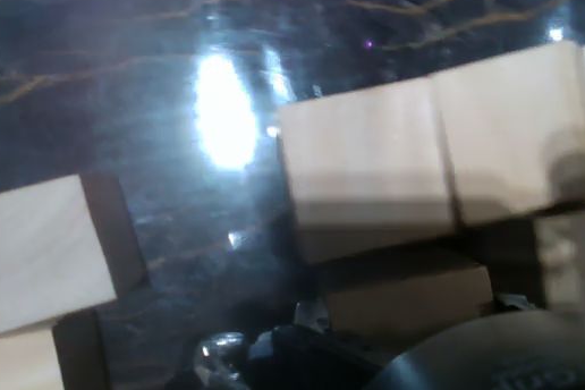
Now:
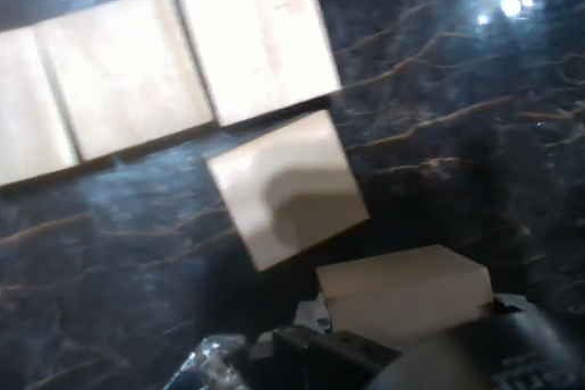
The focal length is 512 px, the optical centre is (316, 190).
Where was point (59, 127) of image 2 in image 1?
[444, 189]
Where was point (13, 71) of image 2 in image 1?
[404, 124]
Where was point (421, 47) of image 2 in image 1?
out of view
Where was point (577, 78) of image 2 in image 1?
out of view
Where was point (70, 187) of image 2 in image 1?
hidden
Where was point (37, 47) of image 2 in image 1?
[433, 98]
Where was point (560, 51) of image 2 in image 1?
out of view
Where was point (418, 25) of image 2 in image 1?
out of view
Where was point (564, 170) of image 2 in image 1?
out of view
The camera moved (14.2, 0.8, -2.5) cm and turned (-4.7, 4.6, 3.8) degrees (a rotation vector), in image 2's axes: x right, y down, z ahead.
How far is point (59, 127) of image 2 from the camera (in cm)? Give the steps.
Match in image 1: (444, 189)
Lens distortion: small
With the camera's turn undone = (444, 189) rotated by (4.7, -4.6, -3.8) degrees = (400, 140)
Shift in x = 400 − 59 = 341 px
Pixels from centre = 400 − 316 = 84 px
Depth = (focal length × move right − pixels from centre × move ahead) / shift = (512 × 14.2 − 84 × (-2.5)) / 341 = (7270.4 − (-210)) / 341 = 7480.4 / 341 = 21.9 cm
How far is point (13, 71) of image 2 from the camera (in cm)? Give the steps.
Match in image 1: (404, 124)
Lens distortion: small
With the camera's turn undone = (404, 124) rotated by (4.7, -4.6, -3.8) degrees = (357, 77)
Shift in x = 357 − 13 = 344 px
Pixels from centre = 357 − 316 = 41 px
Depth = (focal length × move right − pixels from centre × move ahead) / shift = (512 × 14.2 − 41 × (-2.5)) / 344 = (7270.4 − (-102.5)) / 344 = 7372.9 / 344 = 21.4 cm
